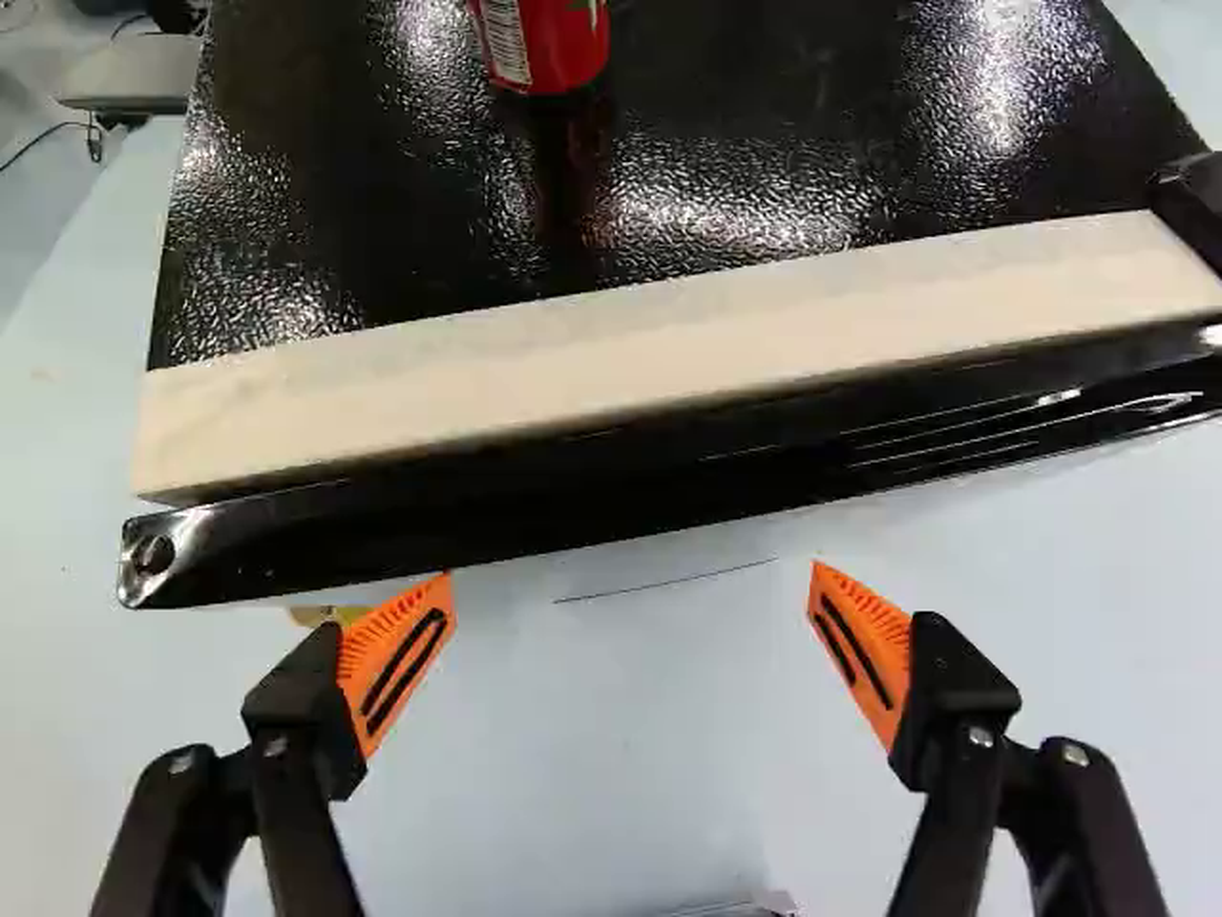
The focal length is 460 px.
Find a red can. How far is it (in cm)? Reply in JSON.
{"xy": [545, 46], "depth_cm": 18.2}
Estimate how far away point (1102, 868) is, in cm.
7.8
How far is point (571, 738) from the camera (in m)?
0.837
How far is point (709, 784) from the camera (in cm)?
82.2
